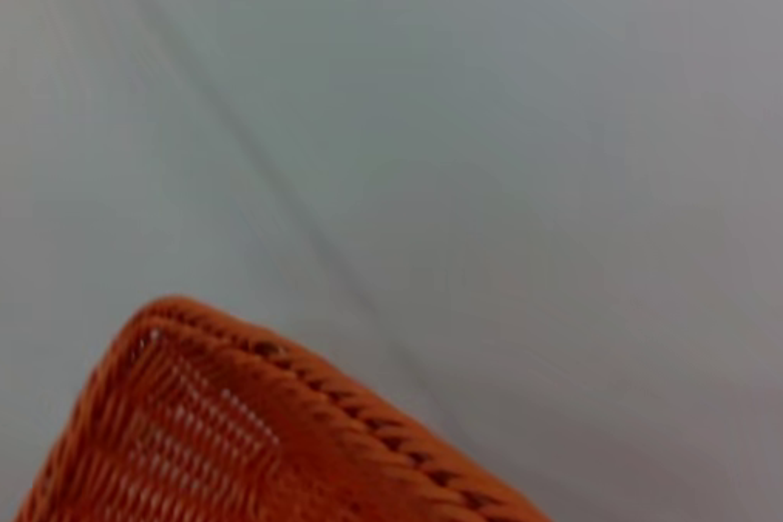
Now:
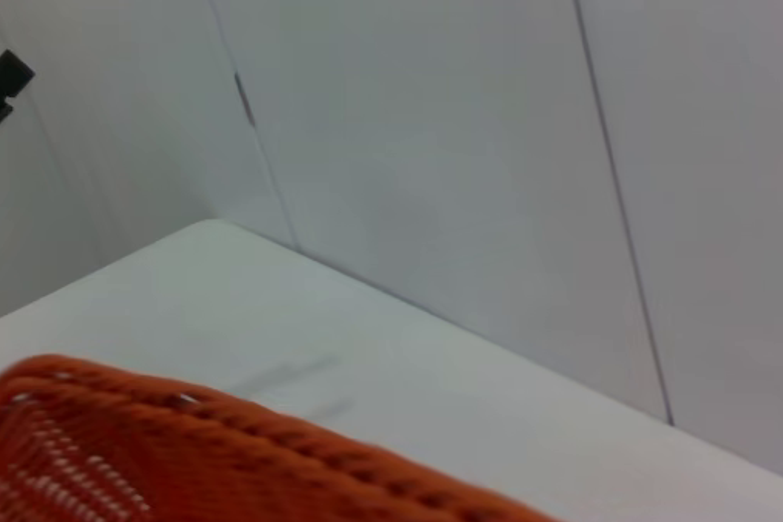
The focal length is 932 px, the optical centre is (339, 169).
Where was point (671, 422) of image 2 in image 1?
out of view
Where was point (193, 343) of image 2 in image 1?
out of view
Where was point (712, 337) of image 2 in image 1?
out of view
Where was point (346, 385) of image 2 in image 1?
out of view
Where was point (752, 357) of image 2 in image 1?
out of view
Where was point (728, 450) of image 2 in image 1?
out of view
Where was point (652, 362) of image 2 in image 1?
out of view
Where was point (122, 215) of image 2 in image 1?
out of view
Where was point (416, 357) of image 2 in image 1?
out of view
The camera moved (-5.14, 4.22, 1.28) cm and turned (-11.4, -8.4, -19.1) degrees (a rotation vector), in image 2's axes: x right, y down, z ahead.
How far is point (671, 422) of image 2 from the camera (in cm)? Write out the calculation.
Same point in image 1: out of view, so can't triangulate
Depth ≈ 46.0 cm
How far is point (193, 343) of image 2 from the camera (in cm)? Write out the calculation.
Same point in image 1: out of view, so can't triangulate
Depth ≈ 69.7 cm
